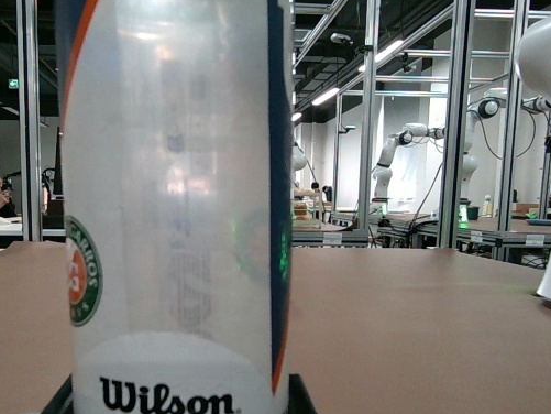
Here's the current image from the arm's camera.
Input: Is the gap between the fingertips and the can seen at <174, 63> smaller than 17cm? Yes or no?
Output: yes
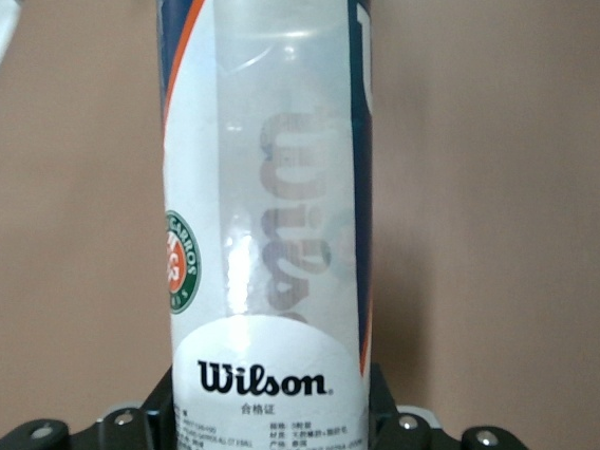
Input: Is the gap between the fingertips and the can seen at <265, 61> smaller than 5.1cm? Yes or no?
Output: no
